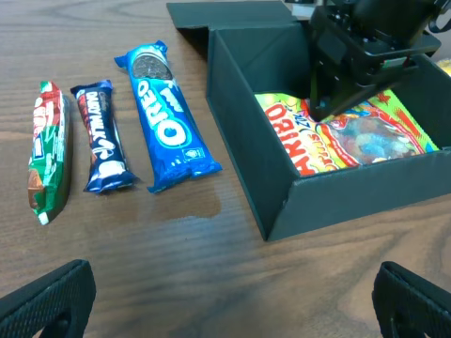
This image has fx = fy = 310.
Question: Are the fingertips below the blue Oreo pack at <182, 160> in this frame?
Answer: yes

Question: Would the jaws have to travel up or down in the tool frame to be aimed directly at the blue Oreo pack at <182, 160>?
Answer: down

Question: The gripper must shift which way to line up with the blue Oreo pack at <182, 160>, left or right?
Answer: left

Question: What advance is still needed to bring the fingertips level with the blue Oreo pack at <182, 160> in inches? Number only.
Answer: 5.7

